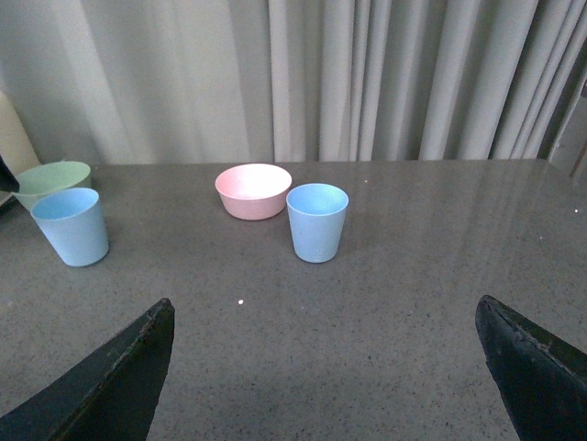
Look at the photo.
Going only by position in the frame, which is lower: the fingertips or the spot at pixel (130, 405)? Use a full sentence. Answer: In the frame, the spot at pixel (130, 405) appears lower than the fingertips.
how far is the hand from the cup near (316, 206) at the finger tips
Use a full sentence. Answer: Measured from the fingertips, the cup near (316, 206) is 40.0 centimetres away.
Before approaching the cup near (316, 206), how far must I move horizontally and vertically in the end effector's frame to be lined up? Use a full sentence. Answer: Aligning the claw with the cup near (316, 206) in the end effector's frame takes 2.2 centimetres right and 15.7 centimetres down.
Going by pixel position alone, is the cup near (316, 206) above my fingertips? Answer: Yes.
